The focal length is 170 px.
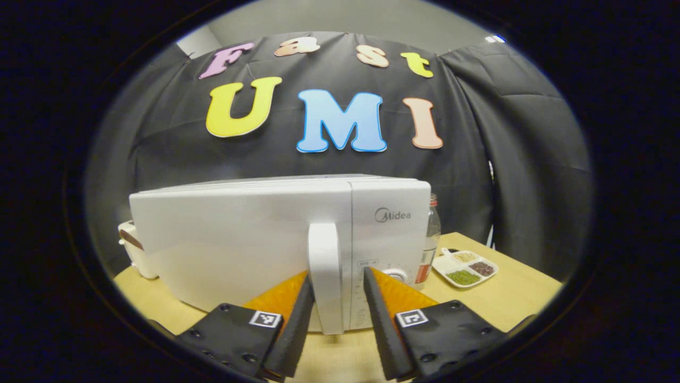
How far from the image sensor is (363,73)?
62.7 cm

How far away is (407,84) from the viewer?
26.01 inches

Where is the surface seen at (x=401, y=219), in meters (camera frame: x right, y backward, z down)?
(0.051, -0.132, 0.025)

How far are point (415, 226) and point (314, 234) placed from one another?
0.086 meters

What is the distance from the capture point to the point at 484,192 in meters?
0.666

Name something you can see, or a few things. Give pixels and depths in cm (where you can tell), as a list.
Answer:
- table (532, 298)
- microwave oven (239, 239): 11.8 cm
- small white appliance (133, 250)
- divided dish (466, 267): 30.1 cm
- bottle (431, 239): 25.6 cm
- handle (325, 277): 10.3 cm

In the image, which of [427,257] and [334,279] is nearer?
[334,279]

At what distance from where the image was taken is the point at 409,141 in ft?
2.129

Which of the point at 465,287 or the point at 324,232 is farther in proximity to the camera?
the point at 465,287

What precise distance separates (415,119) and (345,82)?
1.226ft

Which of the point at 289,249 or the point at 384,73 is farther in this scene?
the point at 384,73

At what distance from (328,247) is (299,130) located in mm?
570

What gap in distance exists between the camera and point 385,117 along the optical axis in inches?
25.01

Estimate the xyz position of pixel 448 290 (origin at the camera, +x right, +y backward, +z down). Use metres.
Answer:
(0.234, -0.255, 0.238)

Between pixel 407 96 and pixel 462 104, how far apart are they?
1.337ft

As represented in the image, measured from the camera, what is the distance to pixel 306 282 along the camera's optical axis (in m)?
0.109

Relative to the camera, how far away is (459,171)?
665mm

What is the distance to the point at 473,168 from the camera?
66.6 cm
